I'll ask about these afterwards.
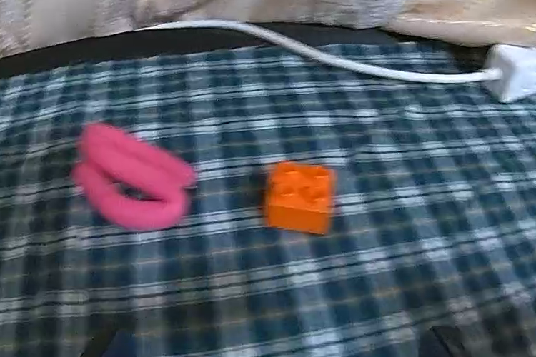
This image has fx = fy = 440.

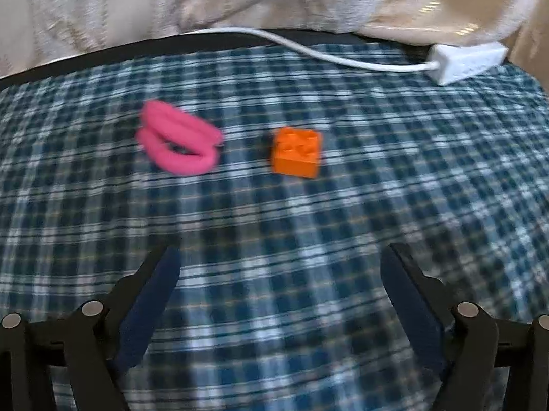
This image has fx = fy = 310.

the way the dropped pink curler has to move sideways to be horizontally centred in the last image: right.
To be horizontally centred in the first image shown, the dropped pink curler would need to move right.
